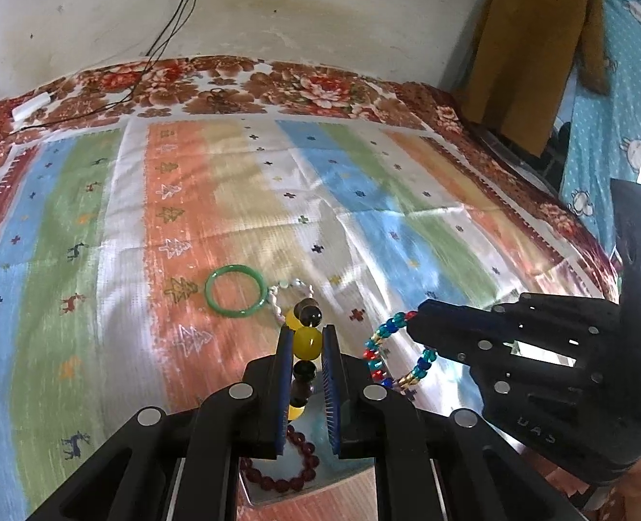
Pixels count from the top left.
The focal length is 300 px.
[request] Relative to the camera, is the point at x=474, y=195 farther off than the point at x=134, y=268?
[reply] yes
[request] Less than 40 inches from the camera: is that where the point at x=455, y=282 is?
[reply] yes
[request] 10 inches: is the point at x=520, y=331 farther than that from the camera?
[reply] no
[request] Quick check: how far is the point at x=474, y=195 from the point at x=139, y=114? Use a full sentence.
[reply] The actual distance between the point at x=474, y=195 and the point at x=139, y=114 is close to 35.5 inches.
[request] the depth at the point at x=139, y=114? Use a full sentence.
[reply] From the viewpoint of this photo, the point at x=139, y=114 is 22.6 inches away.
